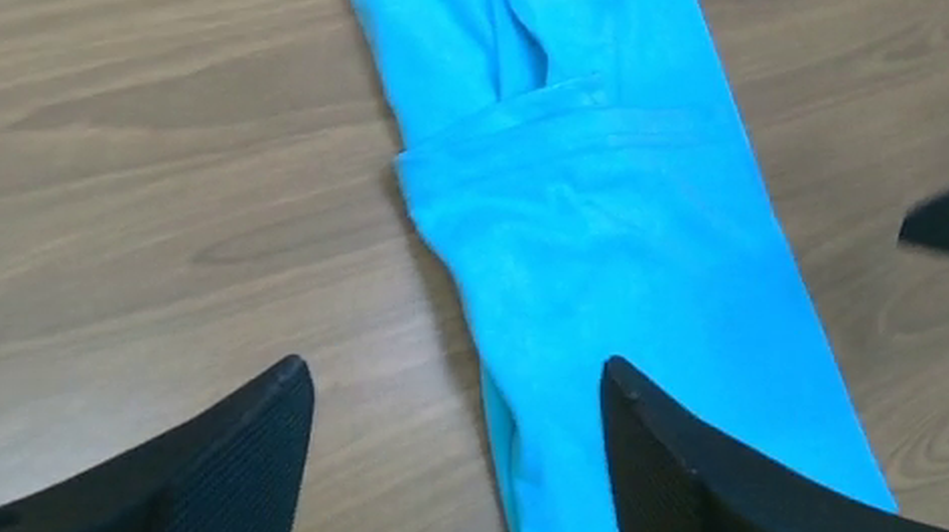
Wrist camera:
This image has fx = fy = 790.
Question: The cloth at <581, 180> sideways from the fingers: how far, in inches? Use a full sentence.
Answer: The TCP must translate sideways to align with the cloth at <581, 180>, by 2.0 in right.

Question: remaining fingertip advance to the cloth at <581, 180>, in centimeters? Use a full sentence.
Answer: Along where the gripper points, the separation between its tips and the cloth at <581, 180> is 17.8 cm.

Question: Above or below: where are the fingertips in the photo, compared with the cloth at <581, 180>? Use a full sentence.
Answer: In the photo, the fingertips are below the cloth at <581, 180>.

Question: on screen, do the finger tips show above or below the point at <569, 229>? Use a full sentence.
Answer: The finger tips appear below the point at <569, 229> in the photo.

